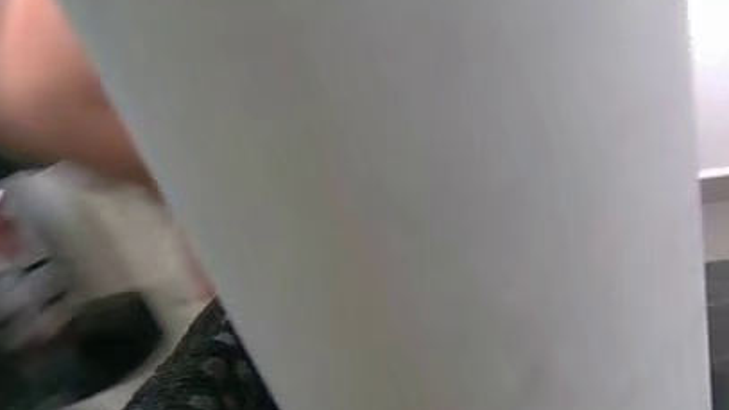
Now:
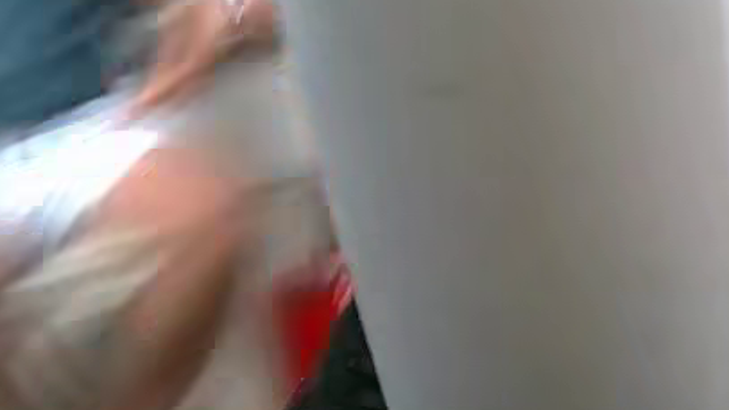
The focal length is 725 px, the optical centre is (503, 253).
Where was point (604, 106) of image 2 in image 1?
out of view
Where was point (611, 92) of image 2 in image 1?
out of view
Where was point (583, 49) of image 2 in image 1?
out of view
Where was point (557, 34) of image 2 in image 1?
out of view
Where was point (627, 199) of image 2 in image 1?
out of view
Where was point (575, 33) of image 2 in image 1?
out of view
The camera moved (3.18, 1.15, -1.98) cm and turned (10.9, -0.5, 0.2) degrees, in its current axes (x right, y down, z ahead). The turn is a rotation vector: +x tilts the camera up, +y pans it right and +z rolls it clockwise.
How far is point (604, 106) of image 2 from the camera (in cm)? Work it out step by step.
Match in image 1: out of view, so can't triangulate
Estimated depth ≈ 6.1 cm
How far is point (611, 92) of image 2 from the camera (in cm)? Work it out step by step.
Match in image 1: out of view, so can't triangulate
Estimated depth ≈ 6.1 cm
